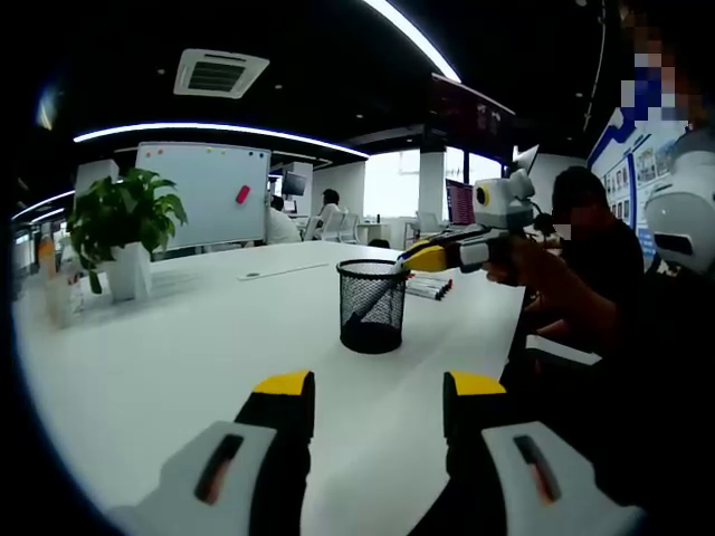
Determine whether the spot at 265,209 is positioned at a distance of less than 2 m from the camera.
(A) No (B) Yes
B
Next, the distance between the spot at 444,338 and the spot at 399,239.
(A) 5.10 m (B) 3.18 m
A
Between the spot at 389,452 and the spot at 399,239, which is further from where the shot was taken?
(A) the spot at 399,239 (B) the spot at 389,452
A
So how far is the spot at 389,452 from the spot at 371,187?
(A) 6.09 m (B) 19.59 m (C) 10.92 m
A
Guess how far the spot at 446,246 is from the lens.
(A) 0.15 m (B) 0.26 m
B
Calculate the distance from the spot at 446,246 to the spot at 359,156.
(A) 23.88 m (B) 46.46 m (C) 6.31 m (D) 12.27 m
C
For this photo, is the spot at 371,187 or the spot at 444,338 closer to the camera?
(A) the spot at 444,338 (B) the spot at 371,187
A
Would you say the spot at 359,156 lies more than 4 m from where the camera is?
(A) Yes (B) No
A
